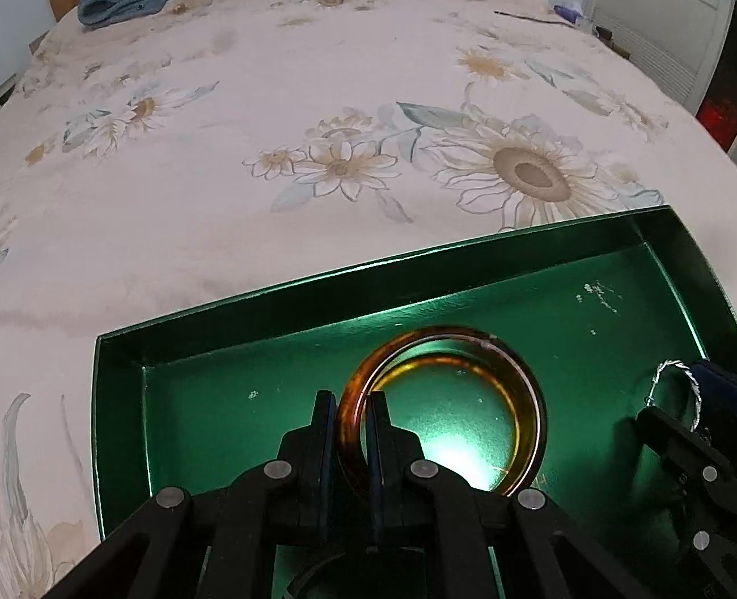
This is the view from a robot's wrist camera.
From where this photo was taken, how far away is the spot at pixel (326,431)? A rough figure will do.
It's 10 cm away.
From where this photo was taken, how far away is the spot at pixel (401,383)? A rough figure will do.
It's 13 cm away.
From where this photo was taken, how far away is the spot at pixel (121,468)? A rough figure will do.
It's 10 cm away.
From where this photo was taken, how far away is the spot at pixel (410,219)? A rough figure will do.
It's 17 cm away.
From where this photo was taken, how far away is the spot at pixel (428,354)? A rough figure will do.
It's 13 cm away.
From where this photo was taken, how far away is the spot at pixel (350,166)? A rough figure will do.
It's 19 cm away.
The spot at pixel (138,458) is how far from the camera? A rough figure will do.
That's 11 cm.
